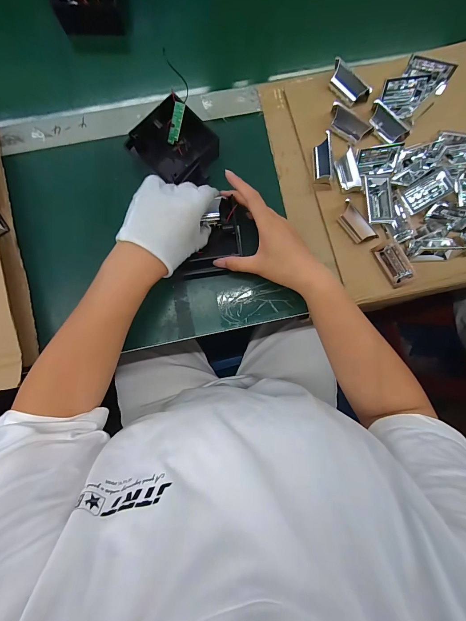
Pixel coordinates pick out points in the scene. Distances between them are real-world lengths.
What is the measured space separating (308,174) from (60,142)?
0.35m

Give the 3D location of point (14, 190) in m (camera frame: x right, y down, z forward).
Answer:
(-0.299, -0.165, 0.401)

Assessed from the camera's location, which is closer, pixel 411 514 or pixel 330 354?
pixel 411 514

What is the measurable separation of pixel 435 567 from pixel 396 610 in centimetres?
4.2

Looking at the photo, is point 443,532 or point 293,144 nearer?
point 443,532

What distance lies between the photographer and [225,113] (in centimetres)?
42.6

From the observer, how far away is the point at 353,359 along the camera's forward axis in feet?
1.24

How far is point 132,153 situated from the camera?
0.41 m

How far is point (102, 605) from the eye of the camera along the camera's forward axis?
0.17 meters

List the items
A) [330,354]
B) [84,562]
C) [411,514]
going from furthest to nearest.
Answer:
[330,354] > [411,514] > [84,562]

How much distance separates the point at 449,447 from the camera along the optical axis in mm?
290

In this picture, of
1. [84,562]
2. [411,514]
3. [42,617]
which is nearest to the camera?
[42,617]

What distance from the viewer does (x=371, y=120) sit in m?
0.42

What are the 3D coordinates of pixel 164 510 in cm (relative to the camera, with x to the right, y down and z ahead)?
(-5.1, 14.8, 21.3)

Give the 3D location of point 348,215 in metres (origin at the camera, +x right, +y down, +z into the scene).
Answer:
(0.157, -0.128, 0.396)

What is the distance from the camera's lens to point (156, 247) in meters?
0.30

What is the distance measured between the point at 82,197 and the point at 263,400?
0.37 metres

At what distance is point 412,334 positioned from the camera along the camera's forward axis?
115.2 cm

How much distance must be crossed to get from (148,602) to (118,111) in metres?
0.53

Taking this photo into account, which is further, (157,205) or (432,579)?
(157,205)

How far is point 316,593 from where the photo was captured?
17.2cm

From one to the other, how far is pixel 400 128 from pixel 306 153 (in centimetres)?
13.2

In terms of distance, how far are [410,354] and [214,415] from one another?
1.12 m
